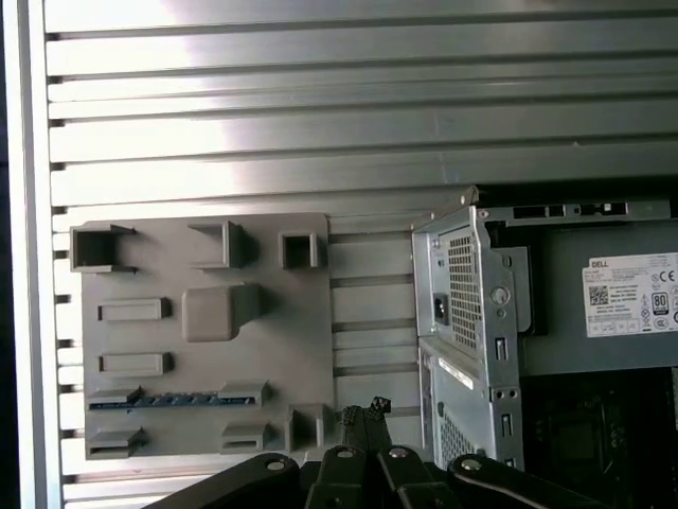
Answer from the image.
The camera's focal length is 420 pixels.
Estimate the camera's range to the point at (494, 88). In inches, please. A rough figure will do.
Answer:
Around 15 in.
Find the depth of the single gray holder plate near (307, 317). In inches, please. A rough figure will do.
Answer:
Around 15 in.
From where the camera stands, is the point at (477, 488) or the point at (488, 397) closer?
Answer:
The point at (477, 488).
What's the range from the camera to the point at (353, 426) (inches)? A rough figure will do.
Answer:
Around 6 in.
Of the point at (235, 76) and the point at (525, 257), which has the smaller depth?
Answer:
The point at (525, 257).
